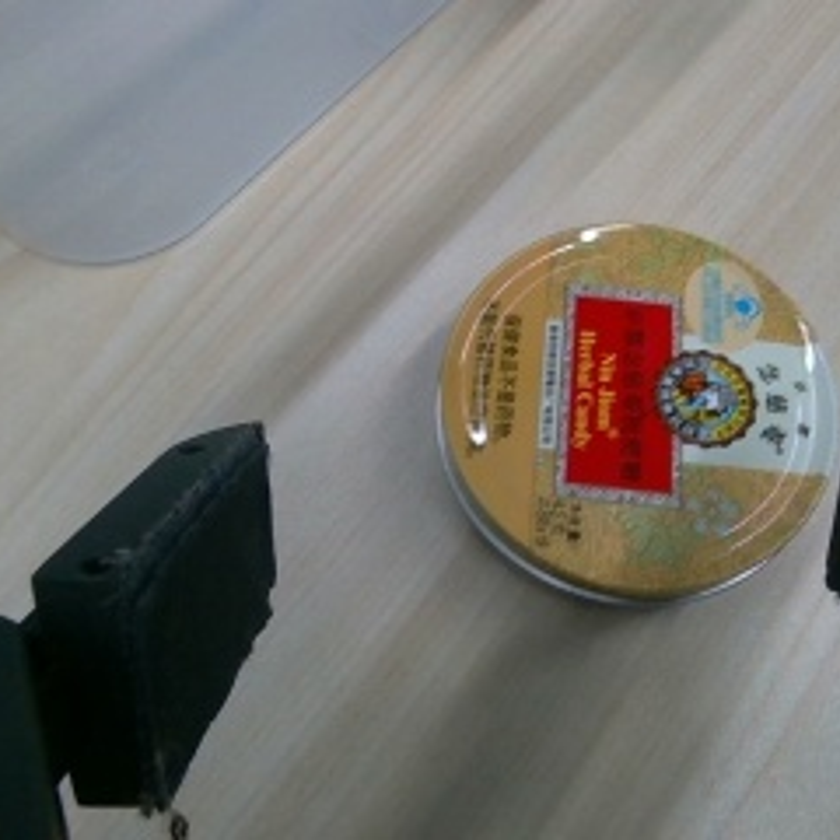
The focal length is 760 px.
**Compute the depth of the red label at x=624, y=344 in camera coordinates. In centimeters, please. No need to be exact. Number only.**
14

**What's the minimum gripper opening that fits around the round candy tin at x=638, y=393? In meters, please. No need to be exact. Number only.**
0.07

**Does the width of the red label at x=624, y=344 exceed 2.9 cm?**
nope

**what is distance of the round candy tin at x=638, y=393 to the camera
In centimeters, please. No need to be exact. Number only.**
13

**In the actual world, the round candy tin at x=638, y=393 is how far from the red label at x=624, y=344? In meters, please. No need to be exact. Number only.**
0.01

